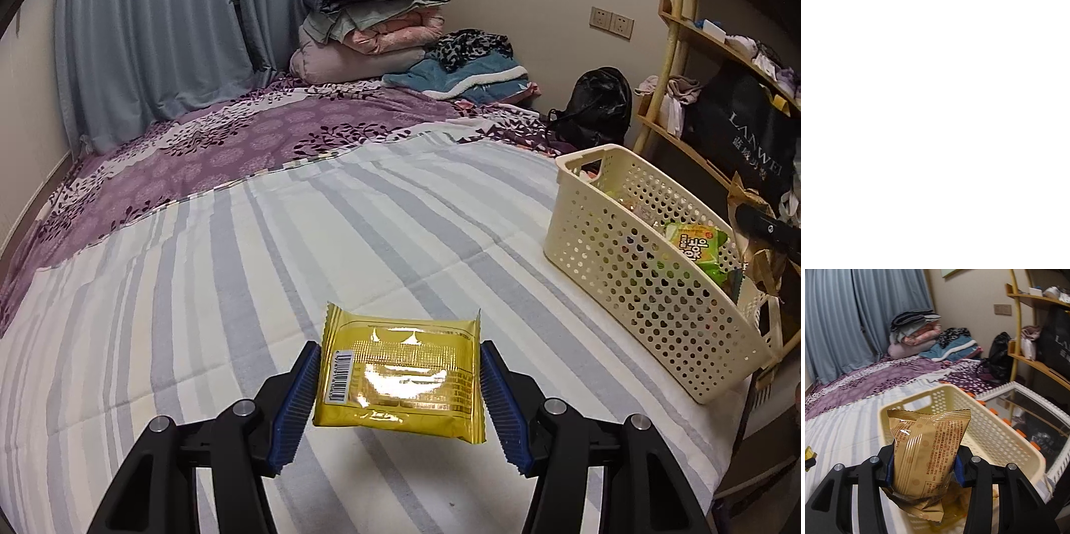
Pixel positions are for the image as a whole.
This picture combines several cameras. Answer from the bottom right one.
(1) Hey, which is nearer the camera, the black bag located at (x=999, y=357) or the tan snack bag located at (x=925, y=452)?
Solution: The tan snack bag.
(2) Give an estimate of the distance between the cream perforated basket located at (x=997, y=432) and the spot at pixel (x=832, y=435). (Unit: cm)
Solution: Around 53.8 centimeters.
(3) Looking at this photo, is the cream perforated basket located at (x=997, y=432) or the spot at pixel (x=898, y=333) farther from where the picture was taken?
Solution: The spot at pixel (x=898, y=333).
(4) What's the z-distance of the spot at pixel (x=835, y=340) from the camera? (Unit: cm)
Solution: Around 101.0 centimeters.
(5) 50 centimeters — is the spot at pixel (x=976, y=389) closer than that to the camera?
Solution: No.
